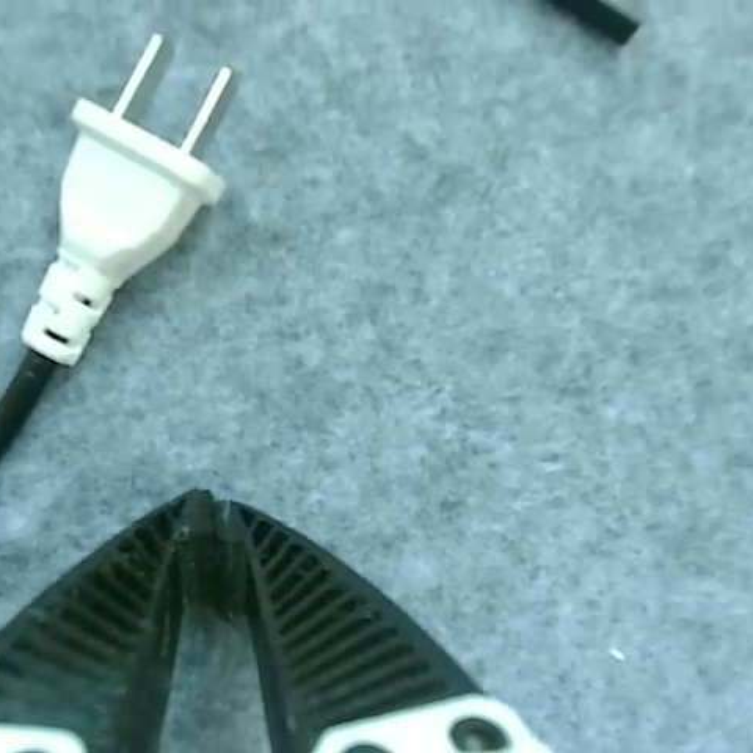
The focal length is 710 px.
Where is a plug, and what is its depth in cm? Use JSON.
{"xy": [137, 189], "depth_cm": 10.9}
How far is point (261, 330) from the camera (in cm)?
12.1
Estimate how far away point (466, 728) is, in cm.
7.4
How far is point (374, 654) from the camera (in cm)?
8.6
